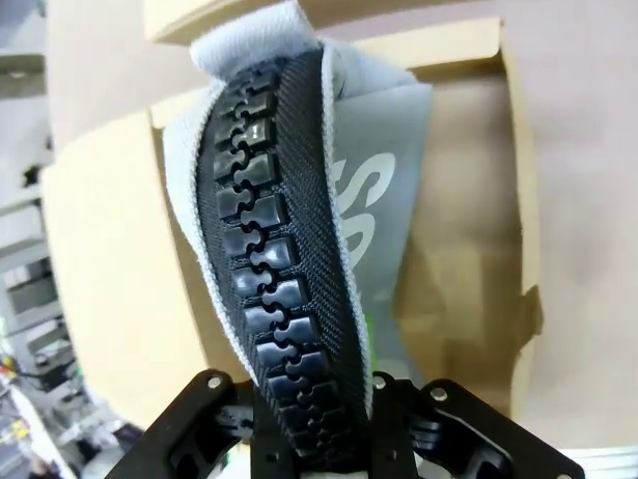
- What's the camera depth reading for the spot at column 176, row 53?
- 27.2 cm.
- How far away from the viewer does the spot at column 279, row 55 sit?
- 9.0 cm.
- What's the distance to the spot at column 252, row 249 from the camera position?
- 8.1 cm.
- Estimate the camera's range to the spot at column 337, row 304.
- 8.3 cm.
- Which is closer: the spot at column 101, row 72, the spot at column 358, row 21?
- The spot at column 358, row 21.
- How much distance separates the camera from the spot at column 310, row 133?
- 8.2 cm.
